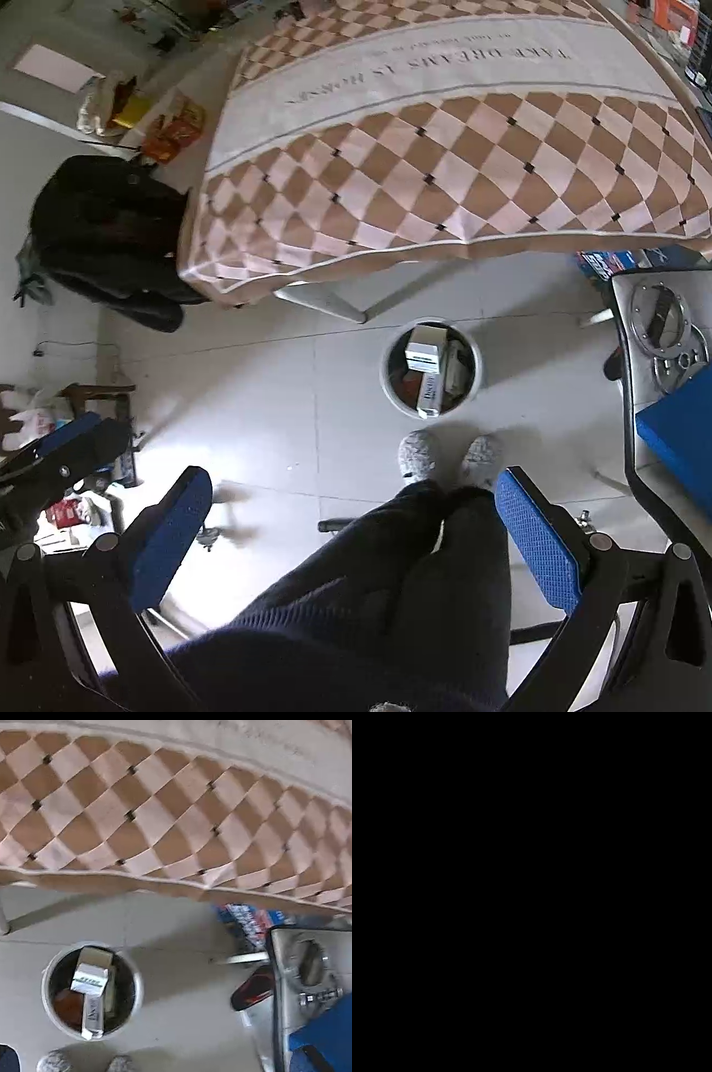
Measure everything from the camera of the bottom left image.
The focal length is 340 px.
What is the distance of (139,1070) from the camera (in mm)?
956

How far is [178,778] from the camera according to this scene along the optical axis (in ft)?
1.556

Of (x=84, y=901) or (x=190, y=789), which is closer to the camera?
(x=190, y=789)

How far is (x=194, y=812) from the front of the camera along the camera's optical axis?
462 mm

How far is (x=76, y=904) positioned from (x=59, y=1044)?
47.3cm

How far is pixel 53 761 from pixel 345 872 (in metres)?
0.505

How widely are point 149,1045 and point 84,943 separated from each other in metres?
0.466

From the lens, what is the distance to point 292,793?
0.559m

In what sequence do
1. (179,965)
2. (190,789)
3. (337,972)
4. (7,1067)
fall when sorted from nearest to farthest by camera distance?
(7,1067), (190,789), (337,972), (179,965)

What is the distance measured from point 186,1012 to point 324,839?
79.6 cm

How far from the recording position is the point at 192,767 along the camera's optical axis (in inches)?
19.38

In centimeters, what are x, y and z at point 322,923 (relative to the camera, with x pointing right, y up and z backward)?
(44.2, -7.1, -94.0)

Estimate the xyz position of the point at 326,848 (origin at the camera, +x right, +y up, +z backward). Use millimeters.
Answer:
(264, 90, -543)

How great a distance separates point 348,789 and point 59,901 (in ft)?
3.059

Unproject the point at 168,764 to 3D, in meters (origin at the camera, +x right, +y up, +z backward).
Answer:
(-0.009, 0.199, -0.477)

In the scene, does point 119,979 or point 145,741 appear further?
point 119,979

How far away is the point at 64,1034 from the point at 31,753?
853mm

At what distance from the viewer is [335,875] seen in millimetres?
536

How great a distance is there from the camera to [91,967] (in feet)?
2.498

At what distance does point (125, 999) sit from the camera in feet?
2.878

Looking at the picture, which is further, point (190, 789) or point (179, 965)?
point (179, 965)

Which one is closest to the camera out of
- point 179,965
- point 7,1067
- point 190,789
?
point 7,1067

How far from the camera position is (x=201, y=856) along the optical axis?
457 millimetres
